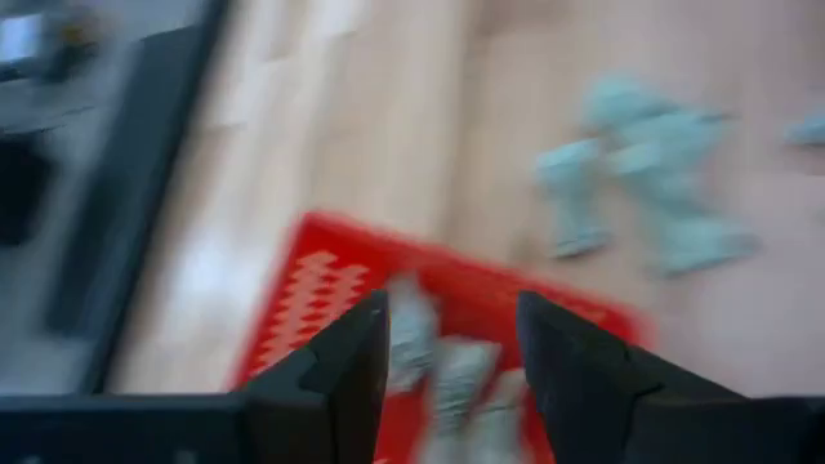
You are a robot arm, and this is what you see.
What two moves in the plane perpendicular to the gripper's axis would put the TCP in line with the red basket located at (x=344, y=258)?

48 mm left, 30 mm down.

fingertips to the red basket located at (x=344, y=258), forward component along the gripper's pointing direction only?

103 mm.

